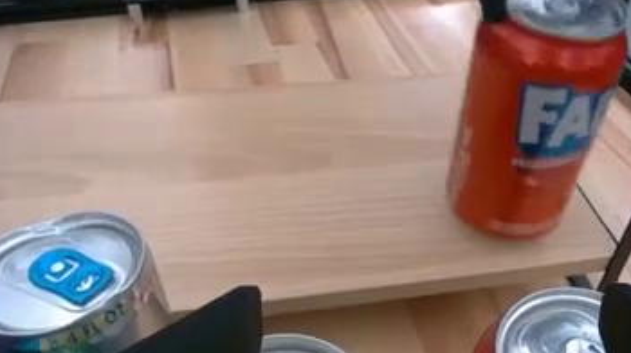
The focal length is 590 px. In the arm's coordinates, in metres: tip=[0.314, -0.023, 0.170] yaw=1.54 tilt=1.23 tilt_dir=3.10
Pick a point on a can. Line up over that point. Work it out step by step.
Can: pixel (532, 114)
Spot straight below the gripper: below the image
Error right in the image: about 0.055 m
Error up in the image: about 0.143 m
Image right, in the arm's axes = (cos(yaw), sin(yaw)) = (cos(1.54), sin(1.54)) = (0.031, 1.000)
Image up, in the arm's axes = (-sin(yaw), cos(yaw)) = (-1.000, 0.031)
Move = error right * image right + error up * image up = 0.055 * (0.031, 1.000) + 0.143 * (-1.000, 0.031) = (-0.141, 0.059) m
New position = tip + move = (0.314, -0.023) + (-0.141, 0.059) = (0.173, 0.036) m
Length of the move = sqrt((-0.141)^2 + 0.059^2) = 0.153 m
Lined up before the move (within 0.02 m)? 0.153 >= 0.02, so no
